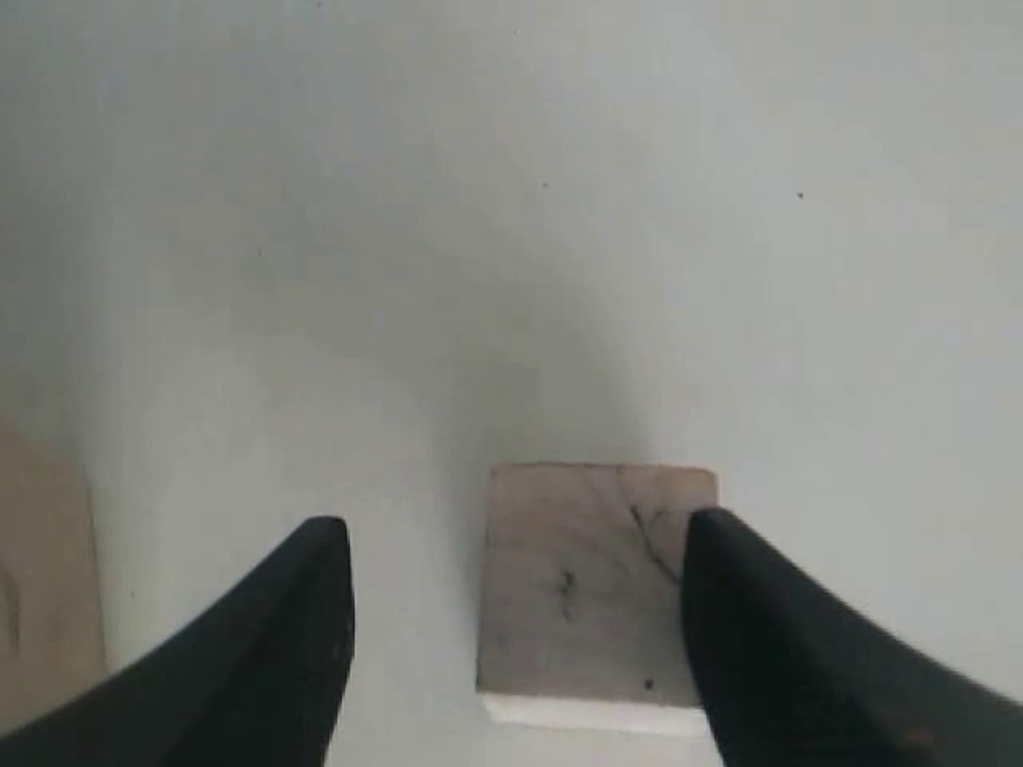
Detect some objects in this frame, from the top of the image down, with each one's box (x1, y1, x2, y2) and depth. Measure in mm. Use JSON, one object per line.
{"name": "wooden block", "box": [0, 422, 105, 733], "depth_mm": 151}
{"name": "wooden block", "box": [478, 463, 718, 735], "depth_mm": 130}

